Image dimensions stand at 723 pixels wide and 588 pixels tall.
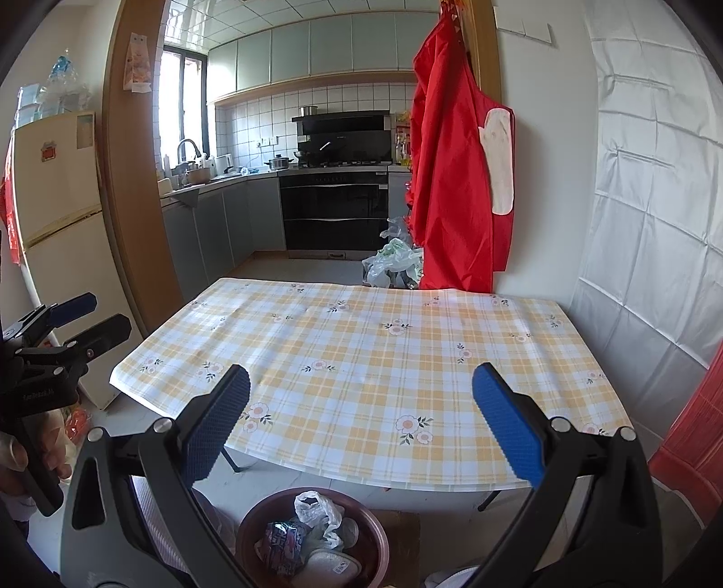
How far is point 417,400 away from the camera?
469mm

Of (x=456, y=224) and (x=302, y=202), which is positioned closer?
(x=456, y=224)

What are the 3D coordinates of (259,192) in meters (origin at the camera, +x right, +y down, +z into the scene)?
(-0.870, -0.827, 2.154)

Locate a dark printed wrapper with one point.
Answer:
(285,543)

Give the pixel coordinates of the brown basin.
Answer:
(380, 534)

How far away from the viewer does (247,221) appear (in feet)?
7.35

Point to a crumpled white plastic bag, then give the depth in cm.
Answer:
[319,509], 36.4 cm

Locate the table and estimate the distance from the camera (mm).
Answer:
(362, 362), 568 mm

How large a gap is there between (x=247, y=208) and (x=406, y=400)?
7.284ft

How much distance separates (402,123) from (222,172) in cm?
178.0

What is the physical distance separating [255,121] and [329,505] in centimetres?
310.6

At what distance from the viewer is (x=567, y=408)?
0.40 m

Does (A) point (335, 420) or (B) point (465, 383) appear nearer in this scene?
(A) point (335, 420)

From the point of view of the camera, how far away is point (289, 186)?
6.947ft

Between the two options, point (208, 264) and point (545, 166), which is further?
point (208, 264)

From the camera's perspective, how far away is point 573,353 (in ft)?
1.72

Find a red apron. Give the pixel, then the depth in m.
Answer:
(457, 181), 0.660 m

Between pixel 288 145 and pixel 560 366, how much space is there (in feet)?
9.19

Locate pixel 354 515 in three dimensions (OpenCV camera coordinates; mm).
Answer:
(-14, 403, 378)

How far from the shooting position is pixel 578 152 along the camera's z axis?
0.54 meters

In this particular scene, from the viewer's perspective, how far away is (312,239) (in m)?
2.33

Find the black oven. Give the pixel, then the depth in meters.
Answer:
[335,213], 2.185 meters

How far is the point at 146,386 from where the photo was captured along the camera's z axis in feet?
1.51
